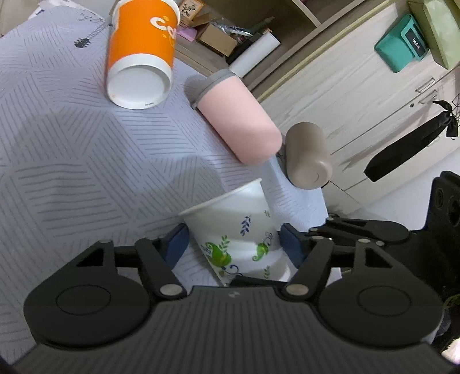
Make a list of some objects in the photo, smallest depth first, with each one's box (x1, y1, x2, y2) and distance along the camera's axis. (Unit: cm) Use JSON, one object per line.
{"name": "orange paper cup", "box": [107, 0, 180, 109], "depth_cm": 14.0}
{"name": "pink cup", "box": [192, 69, 282, 165], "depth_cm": 22.5}
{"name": "beige cup", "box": [285, 122, 333, 190], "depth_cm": 30.7}
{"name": "wooden cabinet", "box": [262, 3, 448, 153], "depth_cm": 54.6}
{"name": "brown cardboard box", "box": [196, 23, 237, 57], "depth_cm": 55.9}
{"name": "white paper roll", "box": [229, 33, 280, 78], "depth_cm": 56.0}
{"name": "brown cardboard box", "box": [190, 12, 217, 27], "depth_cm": 56.2}

